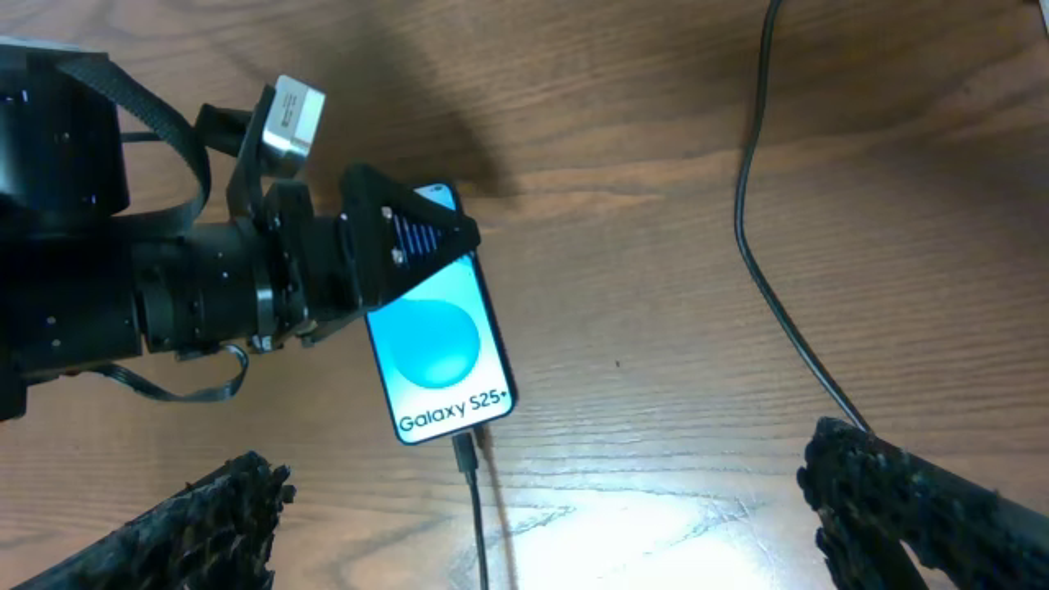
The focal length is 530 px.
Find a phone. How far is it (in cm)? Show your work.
Location: (446, 377)
Edges: (379, 367), (497, 332)
Apparent span = √((497 − 379)² + (367 − 332)²) = 123 px
Actual span ≈ 7.5 cm
Depth = focal length × actual span / apparent span = 530 × 7.5 / 123 = 32.3 cm
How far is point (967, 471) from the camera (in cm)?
26.8
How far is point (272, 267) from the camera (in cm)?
24.1
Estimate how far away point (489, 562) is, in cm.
33.8
